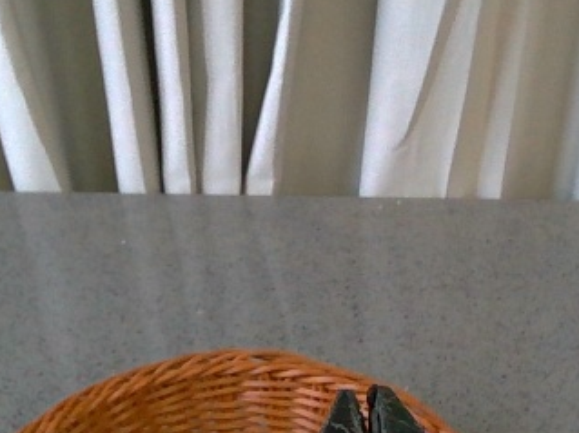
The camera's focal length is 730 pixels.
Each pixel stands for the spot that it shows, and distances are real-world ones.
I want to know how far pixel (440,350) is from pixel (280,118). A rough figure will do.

0.23 metres or so.

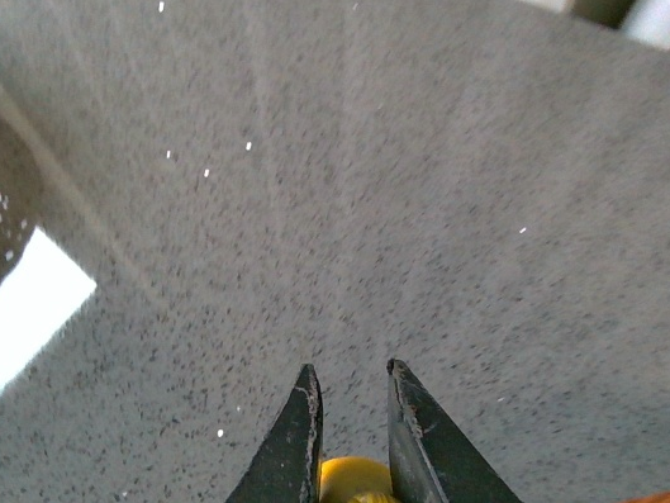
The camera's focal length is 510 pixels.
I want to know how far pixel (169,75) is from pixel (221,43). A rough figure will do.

0.05 metres or so.

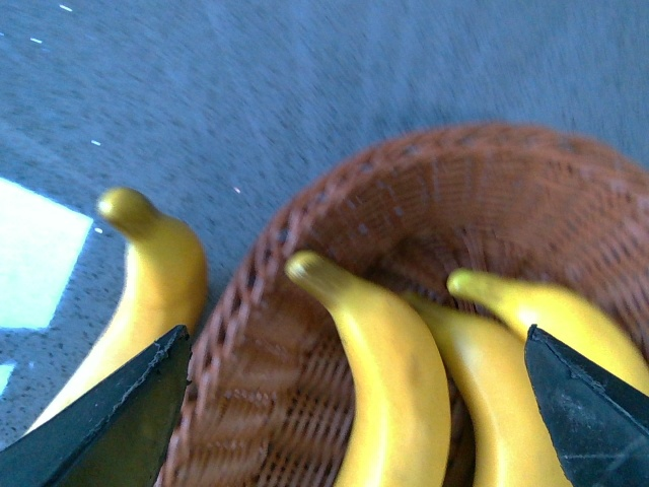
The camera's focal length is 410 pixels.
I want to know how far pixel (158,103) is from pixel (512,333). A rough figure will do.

0.27 metres or so.

